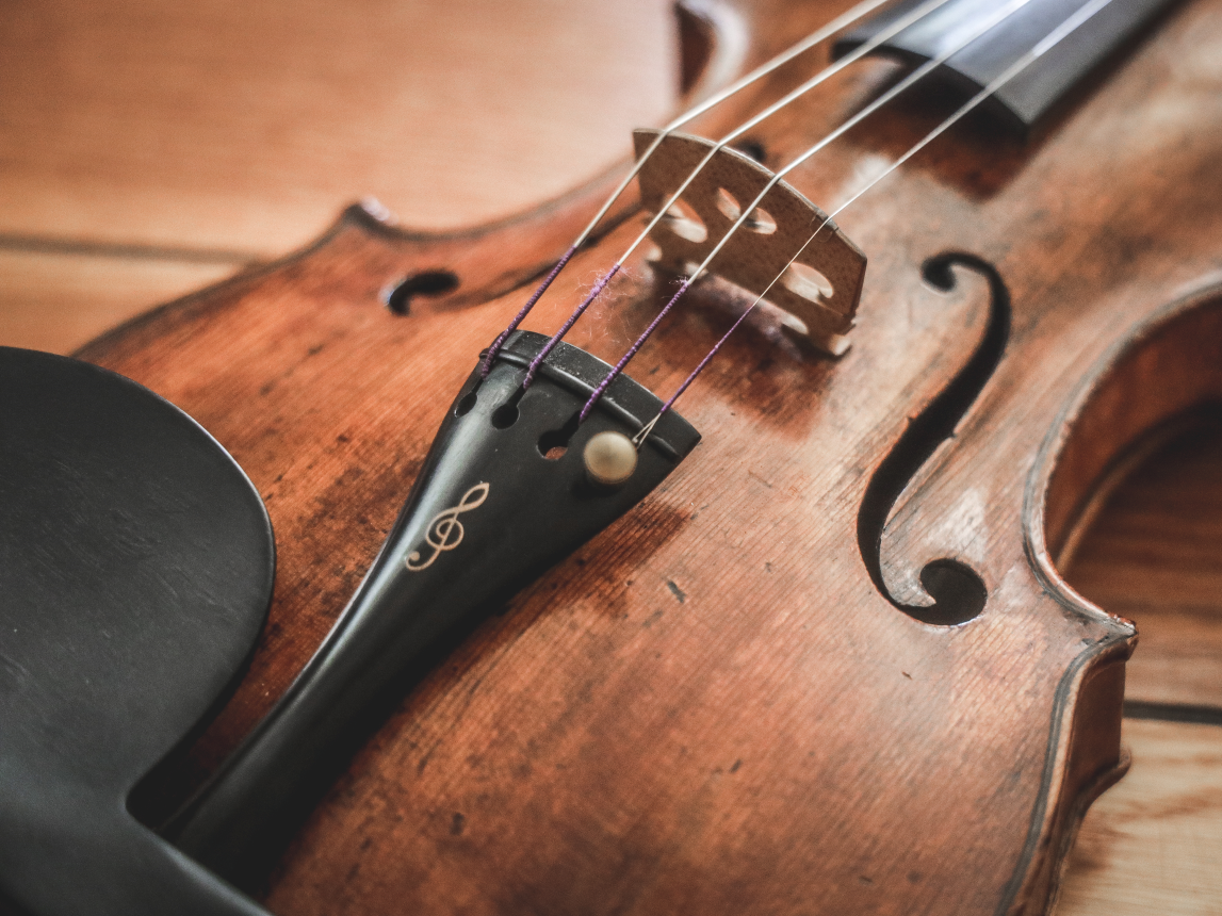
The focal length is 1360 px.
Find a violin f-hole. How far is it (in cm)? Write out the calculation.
Location: (914, 453)
Edges: (909, 616), (973, 256)
Size in pixels = sqrt((973 - 909)^2 + (616 - 256)^2) = 366 px
Real size: about 5.9 cm
Distance from the camera = focal length * real size / size in pixels = 1360 * 5.9 / 366 = 21.9 cm
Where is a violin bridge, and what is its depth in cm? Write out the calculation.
Location: (756, 241)
Edges: (635, 144), (853, 312)
Size in pixels = sqrt((853 - 635)^2 + (312 - 144)^2) = 275 px
Real size: about 4.5 cm
Distance from the camera = focal length * real size / size in pixels = 1360 * 4.5 / 275 = 22.3 cm
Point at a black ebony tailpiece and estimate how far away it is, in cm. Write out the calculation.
Location: (438, 577)
Edges: (201, 860), (608, 365)
Size in pixels = sqrt((608 - 201)^2 + (860 - 365)^2) = 641 px
Real size: about 8.9 cm
Distance from the camera = focal length * real size / size in pixels = 1360 * 8.9 / 641 = 18.9 cm
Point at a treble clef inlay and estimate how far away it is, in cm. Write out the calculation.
Location: (447, 527)
Edges: (411, 569), (486, 483)
Size in pixels = sqrt((486 - 411)^2 + (569 - 483)^2) = 114 px
Real size: about 1.6 cm
Distance from the camera = focal length * real size / size in pixels = 1360 * 1.6 / 114 = 19.1 cm
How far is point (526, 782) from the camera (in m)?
0.180
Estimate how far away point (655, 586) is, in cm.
19.6
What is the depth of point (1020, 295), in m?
0.247
